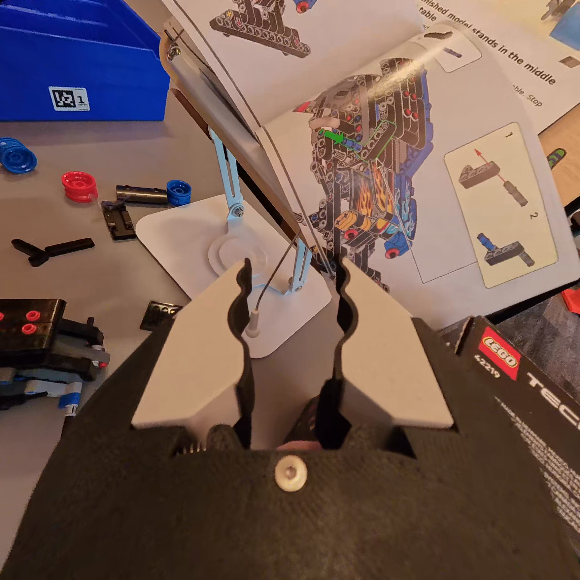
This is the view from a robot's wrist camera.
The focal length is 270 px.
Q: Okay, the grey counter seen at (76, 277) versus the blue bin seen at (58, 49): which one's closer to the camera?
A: The grey counter
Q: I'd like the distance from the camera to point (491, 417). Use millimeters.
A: Approximately 62 mm
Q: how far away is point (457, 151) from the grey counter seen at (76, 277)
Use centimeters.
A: Approximately 32.8 cm
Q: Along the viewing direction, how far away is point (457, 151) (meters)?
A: Approximately 0.136 m
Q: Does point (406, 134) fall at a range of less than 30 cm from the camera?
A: Yes
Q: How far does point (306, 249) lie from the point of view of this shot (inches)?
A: Approximately 9.8 in
